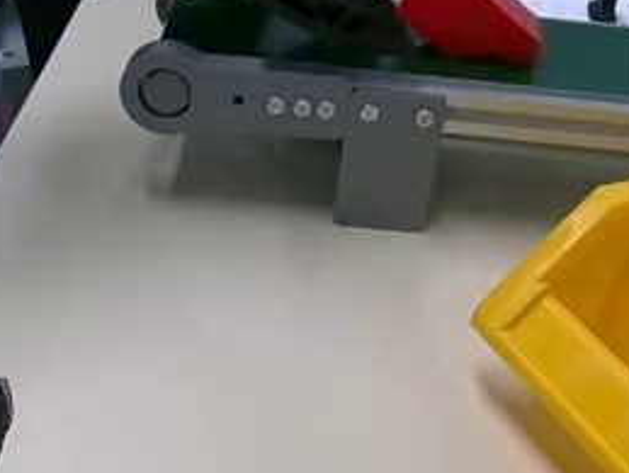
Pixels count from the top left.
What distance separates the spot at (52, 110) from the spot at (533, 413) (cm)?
29.7 centimetres.

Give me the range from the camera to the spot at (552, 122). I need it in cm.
41.0 centimetres.

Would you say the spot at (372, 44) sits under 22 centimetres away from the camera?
No.

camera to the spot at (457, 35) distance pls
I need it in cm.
42.4 centimetres.

